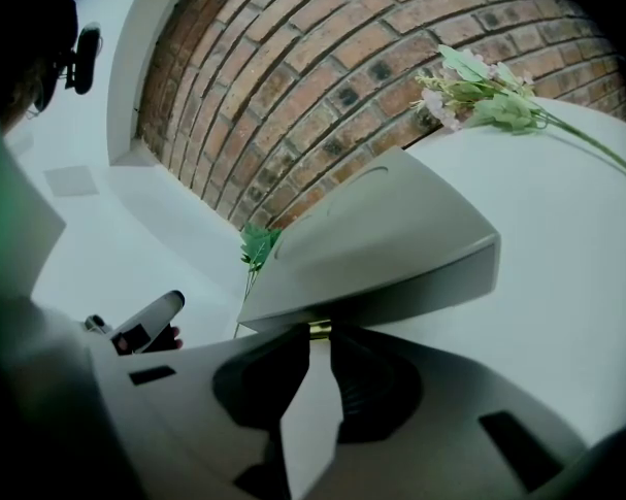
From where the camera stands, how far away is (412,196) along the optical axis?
0.08 meters

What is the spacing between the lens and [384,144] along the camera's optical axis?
254mm

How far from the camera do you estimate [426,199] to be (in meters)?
0.07

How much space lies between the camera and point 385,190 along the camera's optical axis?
0.12 metres

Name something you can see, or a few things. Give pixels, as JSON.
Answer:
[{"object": "small brass knob", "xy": [320, 328]}]

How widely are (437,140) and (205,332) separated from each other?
70.8cm

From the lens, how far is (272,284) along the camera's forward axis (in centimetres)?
16.3

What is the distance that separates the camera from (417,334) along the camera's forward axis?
0.08m

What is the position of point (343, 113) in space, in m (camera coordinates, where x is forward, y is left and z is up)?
(0.235, -0.055, 0.258)

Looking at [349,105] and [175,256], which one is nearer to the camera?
[349,105]

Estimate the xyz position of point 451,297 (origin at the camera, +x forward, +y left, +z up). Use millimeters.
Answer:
(65, -74, -26)

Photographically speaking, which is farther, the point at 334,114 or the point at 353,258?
the point at 334,114

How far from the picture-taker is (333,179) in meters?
0.33

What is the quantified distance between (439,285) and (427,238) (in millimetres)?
23

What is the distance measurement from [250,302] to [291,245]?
0.09 m

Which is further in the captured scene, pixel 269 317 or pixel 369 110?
pixel 369 110

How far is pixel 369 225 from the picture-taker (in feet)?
0.34

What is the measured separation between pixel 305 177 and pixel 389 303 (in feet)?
1.12
